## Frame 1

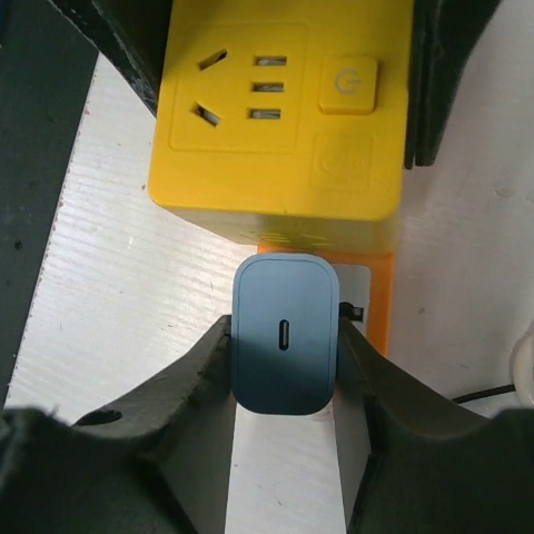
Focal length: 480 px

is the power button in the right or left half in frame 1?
right
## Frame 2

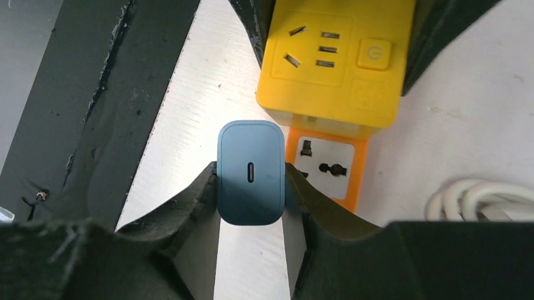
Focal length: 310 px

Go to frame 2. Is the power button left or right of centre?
right
